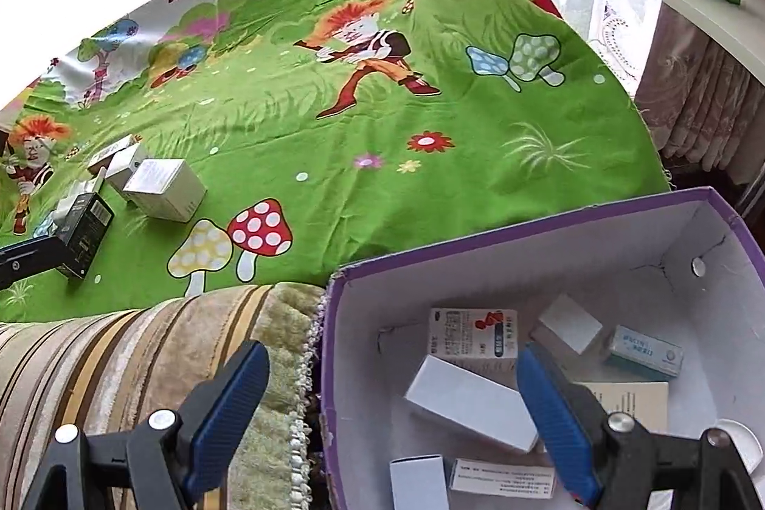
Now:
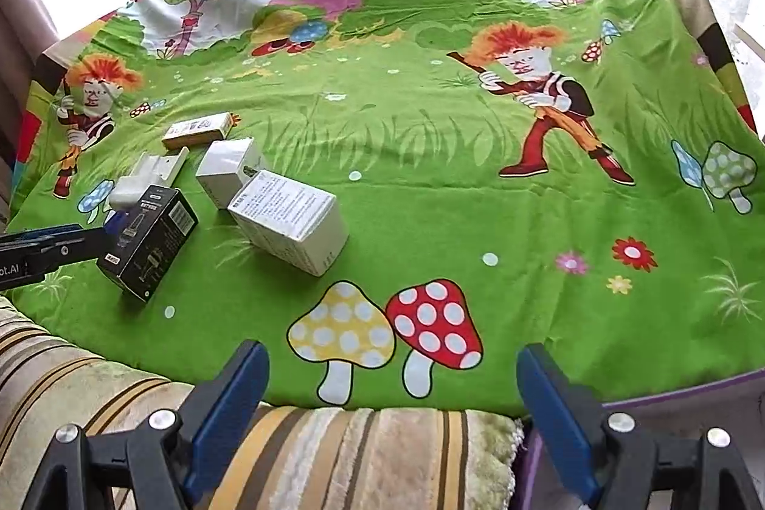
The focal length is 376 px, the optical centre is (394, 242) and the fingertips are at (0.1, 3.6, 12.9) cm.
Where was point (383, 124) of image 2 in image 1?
[237, 110]
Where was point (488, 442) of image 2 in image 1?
[287, 297]
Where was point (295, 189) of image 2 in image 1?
[164, 163]
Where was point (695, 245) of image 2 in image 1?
[498, 121]
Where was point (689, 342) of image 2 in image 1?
[492, 199]
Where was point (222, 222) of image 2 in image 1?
[129, 209]
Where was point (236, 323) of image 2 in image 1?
[137, 270]
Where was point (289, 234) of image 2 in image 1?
[156, 191]
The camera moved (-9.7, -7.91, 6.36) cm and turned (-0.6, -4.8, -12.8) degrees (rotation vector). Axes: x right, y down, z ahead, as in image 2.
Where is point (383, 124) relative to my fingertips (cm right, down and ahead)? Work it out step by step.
In image 1: (237, 110)
Lens distortion: too large to triangulate
Depth by eye ≈ 32.3 cm
Right of the camera ≈ -0.9 cm
Down from the camera ≈ -10.5 cm
Offset = (right, down, depth) − fingertips = (-0.9, -10.5, 32.3) − (0.1, 3.6, 12.9) = (-1.0, -14.1, 19.4) cm
If I closed now, would that point be between the fingertips? no
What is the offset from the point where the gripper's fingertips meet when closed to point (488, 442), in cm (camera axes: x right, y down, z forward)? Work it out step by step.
In image 1: (287, 297)
Lens distortion: too large to triangulate
Depth by eye ≈ 15.9 cm
Right of the camera ≈ 4.6 cm
Down from the camera ≈ 9.7 cm
Offset = (right, down, depth) − fingertips = (4.6, 9.7, 15.9) − (0.1, 3.6, 12.9) = (4.5, 6.1, 3.0) cm
If I closed now, would that point be between the fingertips? no
